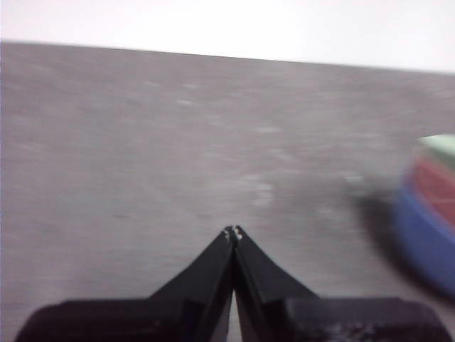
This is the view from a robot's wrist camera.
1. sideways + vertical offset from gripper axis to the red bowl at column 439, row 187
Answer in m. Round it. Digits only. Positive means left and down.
[-0.16, 0.03]
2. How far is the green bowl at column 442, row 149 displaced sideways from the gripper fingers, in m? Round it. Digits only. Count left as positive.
-0.18
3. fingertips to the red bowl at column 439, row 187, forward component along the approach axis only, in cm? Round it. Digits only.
11
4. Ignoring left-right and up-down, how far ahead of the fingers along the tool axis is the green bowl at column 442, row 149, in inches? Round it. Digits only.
6
